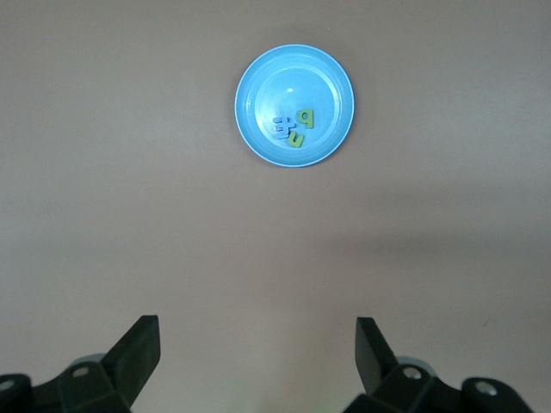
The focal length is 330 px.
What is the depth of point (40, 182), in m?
0.630
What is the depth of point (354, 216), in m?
0.602
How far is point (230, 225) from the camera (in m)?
0.620
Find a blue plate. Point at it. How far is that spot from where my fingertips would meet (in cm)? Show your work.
Where the fingertips would meet: at (257, 336), depth ≈ 16.4 cm
Blue plate: at (295, 95), depth ≈ 57.0 cm
Ahead = object depth - fingertip depth = 57.0 - 16.4 = 40.6 cm
Right of the fingertips ≈ 4.0 cm
Down from the fingertips ≈ -25.9 cm
Straight-line distance = sqrt(ahead^2 + right^2 + down^2) = sqrt(40.6^2 + 4.0^2 + (-25.9)^2) = 48.3 cm
